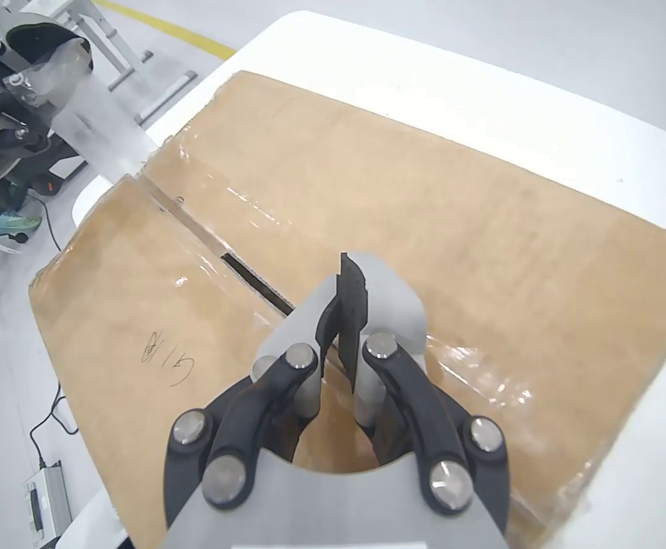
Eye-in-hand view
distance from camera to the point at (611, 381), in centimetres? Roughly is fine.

It's about 9 centimetres away.

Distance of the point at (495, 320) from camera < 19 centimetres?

yep

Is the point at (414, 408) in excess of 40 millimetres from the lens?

yep

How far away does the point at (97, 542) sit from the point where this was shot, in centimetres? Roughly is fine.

The point at (97, 542) sits about 56 centimetres away.

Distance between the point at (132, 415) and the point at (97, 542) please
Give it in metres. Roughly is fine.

Straight line: 0.73 metres.

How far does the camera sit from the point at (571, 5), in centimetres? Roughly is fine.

Around 118 centimetres.

